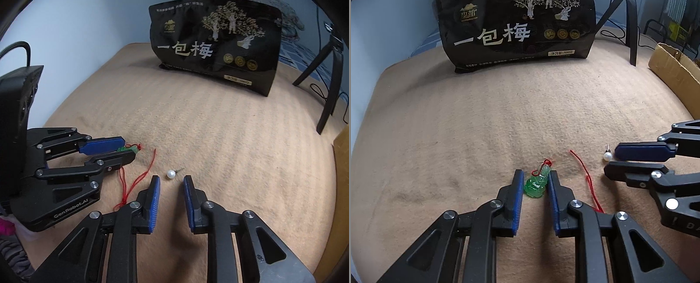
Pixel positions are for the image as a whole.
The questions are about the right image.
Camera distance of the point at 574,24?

0.171 meters

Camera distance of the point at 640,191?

0.106 meters

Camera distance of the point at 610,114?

0.154 meters

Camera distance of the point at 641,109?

0.157 meters

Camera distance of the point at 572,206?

0.076 meters

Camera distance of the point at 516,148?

0.138 meters

